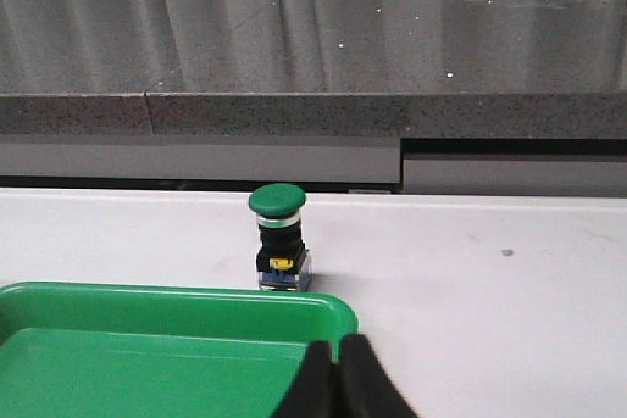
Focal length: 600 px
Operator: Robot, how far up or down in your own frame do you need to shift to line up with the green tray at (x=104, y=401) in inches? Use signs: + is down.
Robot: +5.8
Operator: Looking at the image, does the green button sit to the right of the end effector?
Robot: no
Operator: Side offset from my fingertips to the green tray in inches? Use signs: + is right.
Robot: -5.3
